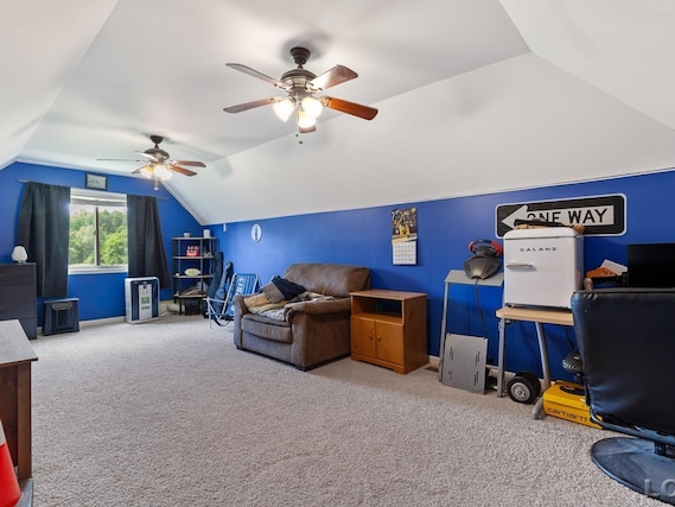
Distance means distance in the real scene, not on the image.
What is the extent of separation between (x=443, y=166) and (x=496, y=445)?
2376 mm

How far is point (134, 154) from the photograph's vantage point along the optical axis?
502cm

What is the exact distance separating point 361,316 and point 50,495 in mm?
2678

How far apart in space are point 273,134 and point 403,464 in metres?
3.55

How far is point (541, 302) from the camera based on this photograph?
2542 mm

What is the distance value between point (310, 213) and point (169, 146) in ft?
6.60

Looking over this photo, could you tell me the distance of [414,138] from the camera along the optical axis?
129 inches

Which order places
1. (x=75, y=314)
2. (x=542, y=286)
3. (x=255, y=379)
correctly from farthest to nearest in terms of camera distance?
(x=75, y=314)
(x=255, y=379)
(x=542, y=286)

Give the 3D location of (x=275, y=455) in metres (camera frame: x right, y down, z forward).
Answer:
(-0.36, 1.19, 2.07)

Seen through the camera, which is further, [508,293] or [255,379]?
[255,379]

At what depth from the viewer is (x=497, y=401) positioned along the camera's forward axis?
271 centimetres

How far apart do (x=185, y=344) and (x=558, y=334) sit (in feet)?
13.8

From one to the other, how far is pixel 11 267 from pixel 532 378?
6.19m

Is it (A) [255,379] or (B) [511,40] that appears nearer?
(B) [511,40]

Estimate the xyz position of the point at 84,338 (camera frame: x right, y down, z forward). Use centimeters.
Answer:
(-348, 118, 495)

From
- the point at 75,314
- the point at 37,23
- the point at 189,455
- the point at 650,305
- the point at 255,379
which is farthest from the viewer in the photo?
the point at 75,314

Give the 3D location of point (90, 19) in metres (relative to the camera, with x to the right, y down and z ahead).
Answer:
(-1.36, -1.29, 1.98)

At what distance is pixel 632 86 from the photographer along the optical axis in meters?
2.01

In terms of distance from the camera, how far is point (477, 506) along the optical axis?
5.28ft

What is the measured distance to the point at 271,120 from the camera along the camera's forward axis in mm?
3673

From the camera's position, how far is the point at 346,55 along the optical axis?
2.45 m

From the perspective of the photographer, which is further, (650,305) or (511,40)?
(511,40)

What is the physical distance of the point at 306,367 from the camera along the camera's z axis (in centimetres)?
348
